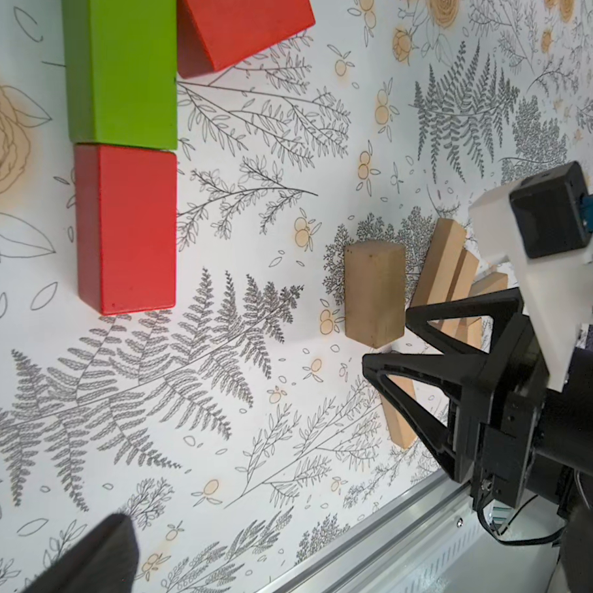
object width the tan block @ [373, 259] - 3.7 centimetres
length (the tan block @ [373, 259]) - 6.3 centimetres
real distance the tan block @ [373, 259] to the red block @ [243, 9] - 13.9 centimetres
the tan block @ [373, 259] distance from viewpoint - 26.5 centimetres
